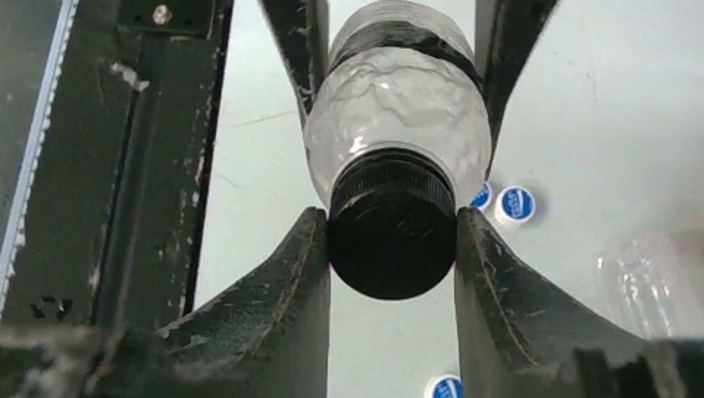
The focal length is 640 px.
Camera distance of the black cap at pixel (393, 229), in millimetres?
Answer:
Depth: 147 mm.
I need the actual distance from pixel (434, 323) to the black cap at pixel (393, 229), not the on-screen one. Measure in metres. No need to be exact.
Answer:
Around 0.33 m.
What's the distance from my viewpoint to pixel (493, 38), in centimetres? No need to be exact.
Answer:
Close to 20 cm.
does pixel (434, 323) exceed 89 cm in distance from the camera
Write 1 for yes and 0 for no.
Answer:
0
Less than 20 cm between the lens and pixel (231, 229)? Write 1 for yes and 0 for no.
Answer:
0
